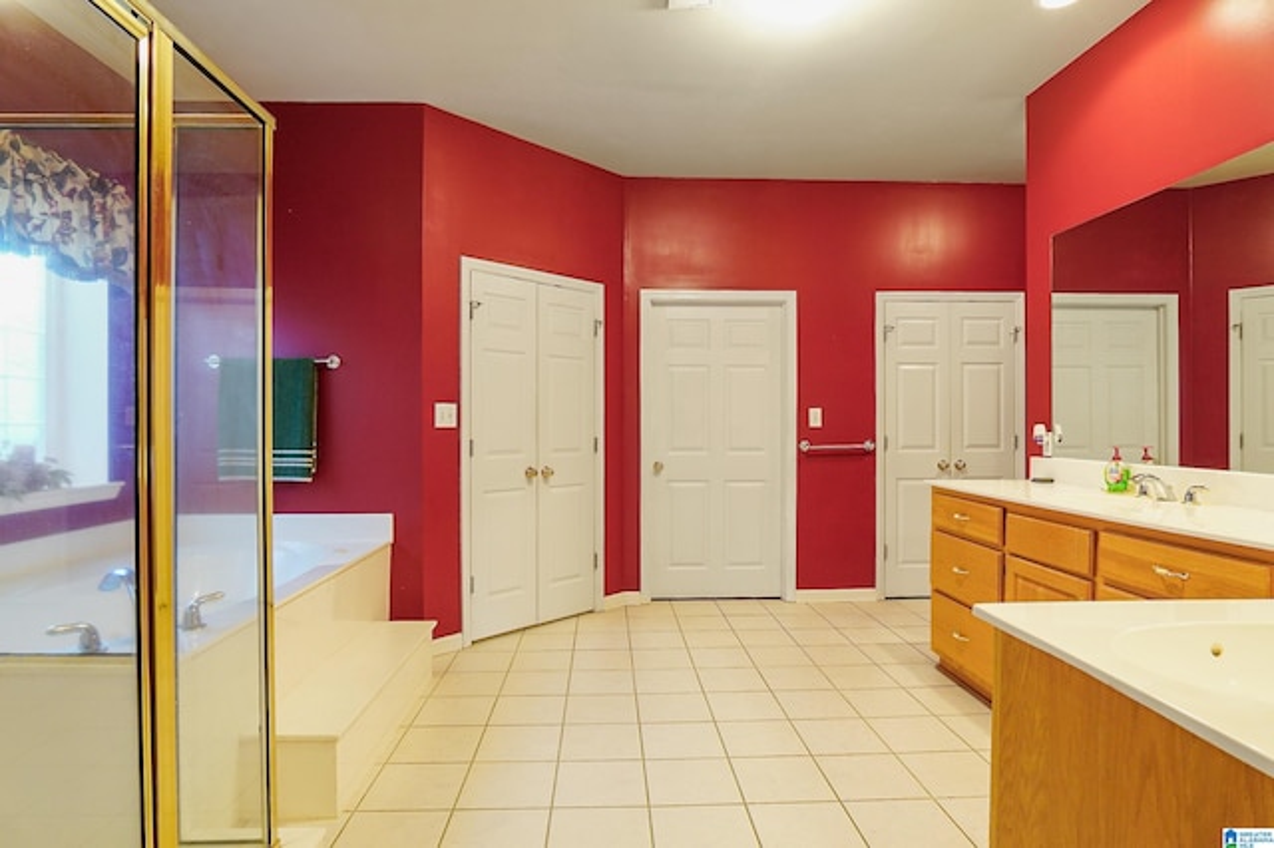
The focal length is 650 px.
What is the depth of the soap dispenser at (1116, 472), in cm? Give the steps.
Edge pixels: (1117, 445), (1113, 493)
Physical size ≈ 17.9 cm
Size in pixels = sqrt((1117 - 1113)^2 + (493 - 445)^2) = 48 px
Depth = focal length * physical size / size in pixels = 650 * 17.9 / 48 = 242.4 cm
